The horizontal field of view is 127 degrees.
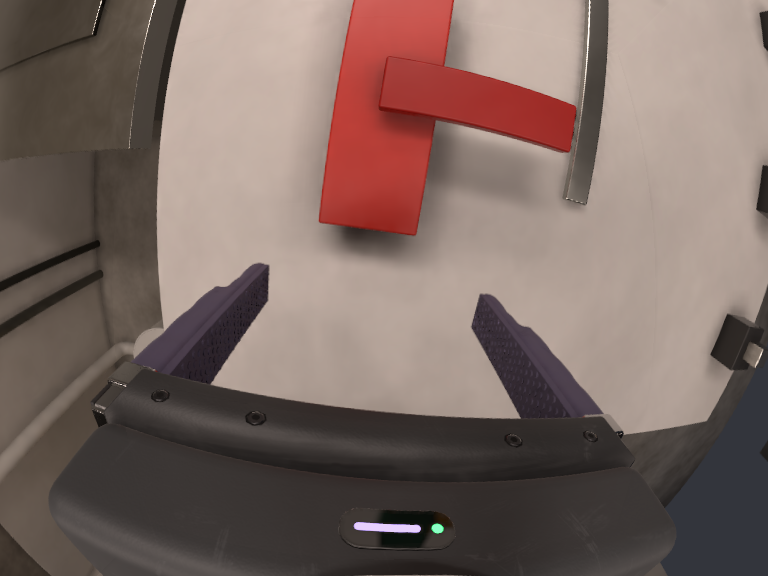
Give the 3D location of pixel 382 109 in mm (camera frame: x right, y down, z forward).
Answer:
(-1, -113, 199)

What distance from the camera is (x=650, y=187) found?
0.272 m

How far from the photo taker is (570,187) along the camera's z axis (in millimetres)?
266

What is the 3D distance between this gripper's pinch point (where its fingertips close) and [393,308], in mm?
102

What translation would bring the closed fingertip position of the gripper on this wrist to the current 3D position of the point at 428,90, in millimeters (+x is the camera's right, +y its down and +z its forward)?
(34, -128, -18)

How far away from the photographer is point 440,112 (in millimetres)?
195

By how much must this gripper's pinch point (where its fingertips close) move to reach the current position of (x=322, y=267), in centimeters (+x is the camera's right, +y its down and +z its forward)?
(-4.6, -2.3, 8.5)

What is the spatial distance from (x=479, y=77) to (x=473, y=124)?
0.033 metres

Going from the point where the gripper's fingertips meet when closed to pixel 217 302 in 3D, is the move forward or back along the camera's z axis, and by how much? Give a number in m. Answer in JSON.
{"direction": "back", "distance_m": 0.071}

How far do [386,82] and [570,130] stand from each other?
0.129m

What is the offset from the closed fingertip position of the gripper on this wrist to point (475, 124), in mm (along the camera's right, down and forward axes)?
(64, -109, -10)

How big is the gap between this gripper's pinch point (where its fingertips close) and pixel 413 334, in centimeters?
12.0

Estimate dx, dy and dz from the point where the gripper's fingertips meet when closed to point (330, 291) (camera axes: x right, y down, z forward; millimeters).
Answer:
(-41, -3, 93)

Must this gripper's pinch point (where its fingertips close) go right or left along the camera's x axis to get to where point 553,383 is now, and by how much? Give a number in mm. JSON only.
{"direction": "right", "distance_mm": 71}

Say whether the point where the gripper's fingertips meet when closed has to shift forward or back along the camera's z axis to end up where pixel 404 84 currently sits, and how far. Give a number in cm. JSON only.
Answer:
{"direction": "back", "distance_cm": 2.0}

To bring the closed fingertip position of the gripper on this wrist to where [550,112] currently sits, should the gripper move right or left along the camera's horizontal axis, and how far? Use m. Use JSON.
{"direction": "right", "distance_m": 0.119}

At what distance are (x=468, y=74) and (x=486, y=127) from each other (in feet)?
0.121

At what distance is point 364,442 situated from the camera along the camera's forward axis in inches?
2.62

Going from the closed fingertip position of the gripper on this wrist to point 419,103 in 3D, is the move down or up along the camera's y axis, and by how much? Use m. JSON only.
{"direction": "up", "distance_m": 0.120}

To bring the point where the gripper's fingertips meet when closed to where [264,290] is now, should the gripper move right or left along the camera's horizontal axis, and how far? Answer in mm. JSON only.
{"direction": "left", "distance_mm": 63}
